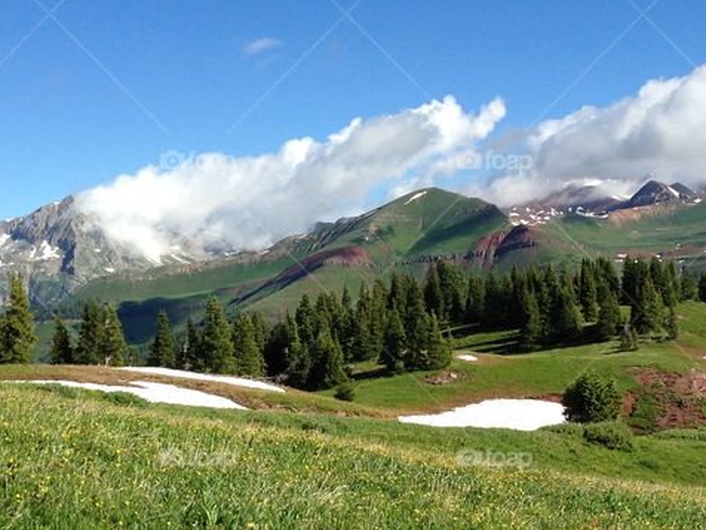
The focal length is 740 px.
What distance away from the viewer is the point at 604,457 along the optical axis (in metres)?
36.4

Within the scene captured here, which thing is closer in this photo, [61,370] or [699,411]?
[61,370]

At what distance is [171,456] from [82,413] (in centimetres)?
596

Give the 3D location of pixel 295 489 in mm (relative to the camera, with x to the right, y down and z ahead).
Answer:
(-701, 3027, 10225)

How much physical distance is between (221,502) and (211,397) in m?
39.9

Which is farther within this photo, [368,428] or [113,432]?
[368,428]

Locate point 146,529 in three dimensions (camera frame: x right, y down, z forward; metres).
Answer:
(-2.04, 2.71, 8.01)

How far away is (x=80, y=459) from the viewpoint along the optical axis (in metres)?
10.4

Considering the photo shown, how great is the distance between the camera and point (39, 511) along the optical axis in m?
8.13

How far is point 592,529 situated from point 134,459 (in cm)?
666

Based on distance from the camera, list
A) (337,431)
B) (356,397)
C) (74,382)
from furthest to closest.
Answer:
(356,397) → (74,382) → (337,431)

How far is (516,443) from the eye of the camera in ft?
119

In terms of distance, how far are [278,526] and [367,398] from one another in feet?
222

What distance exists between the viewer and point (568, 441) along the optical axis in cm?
3764

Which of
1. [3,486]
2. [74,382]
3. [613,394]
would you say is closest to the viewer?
[3,486]

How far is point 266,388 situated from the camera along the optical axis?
55683 millimetres

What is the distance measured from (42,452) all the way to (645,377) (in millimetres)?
65178

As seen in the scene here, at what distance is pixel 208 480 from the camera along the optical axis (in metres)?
10.1

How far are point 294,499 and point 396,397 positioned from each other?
2615 inches

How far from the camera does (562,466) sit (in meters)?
33.6

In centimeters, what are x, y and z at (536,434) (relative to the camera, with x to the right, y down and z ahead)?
(989, 912, 3863)

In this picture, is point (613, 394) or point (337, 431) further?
point (613, 394)

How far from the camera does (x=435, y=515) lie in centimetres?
994
